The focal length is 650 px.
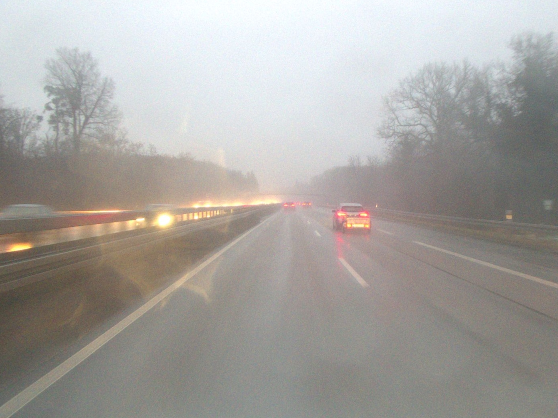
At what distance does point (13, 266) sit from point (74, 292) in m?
1.93

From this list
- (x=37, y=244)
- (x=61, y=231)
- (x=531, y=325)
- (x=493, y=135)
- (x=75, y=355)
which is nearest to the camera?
(x=75, y=355)

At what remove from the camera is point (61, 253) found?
1078 cm

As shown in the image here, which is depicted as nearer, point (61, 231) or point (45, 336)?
point (45, 336)

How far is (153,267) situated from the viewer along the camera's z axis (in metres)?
13.6

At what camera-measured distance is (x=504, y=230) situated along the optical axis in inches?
1196

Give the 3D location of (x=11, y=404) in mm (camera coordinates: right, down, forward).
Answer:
(-2008, 1397, 4963)

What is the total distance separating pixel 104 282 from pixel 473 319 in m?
6.07

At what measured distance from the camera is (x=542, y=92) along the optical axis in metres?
57.8

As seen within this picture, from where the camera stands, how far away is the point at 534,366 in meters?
6.17

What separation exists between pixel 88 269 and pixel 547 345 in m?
8.26

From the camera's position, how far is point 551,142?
59.8m

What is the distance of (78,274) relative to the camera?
506 inches

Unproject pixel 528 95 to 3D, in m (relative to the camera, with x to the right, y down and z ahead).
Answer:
(22.99, -9.97, 58.54)

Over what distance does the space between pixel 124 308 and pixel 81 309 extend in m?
1.59

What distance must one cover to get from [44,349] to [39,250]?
112 inches

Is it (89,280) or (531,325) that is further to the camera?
(89,280)

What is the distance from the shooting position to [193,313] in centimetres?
909

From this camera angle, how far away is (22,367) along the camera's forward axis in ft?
19.0

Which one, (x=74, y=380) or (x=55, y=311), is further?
(x=55, y=311)

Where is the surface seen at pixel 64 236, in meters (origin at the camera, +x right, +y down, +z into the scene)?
(-3.54, 0.43, 10.87)

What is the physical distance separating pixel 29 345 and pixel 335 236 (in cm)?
2621

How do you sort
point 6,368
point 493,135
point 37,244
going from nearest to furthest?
1. point 6,368
2. point 37,244
3. point 493,135
